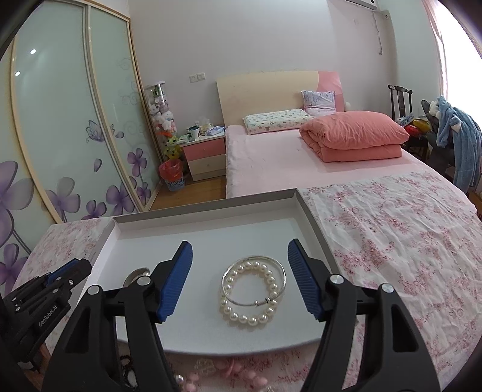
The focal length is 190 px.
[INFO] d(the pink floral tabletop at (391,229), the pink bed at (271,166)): 0.91 meters.
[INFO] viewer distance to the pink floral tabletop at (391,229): 0.20 meters.
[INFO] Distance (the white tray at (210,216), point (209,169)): 1.71 meters.
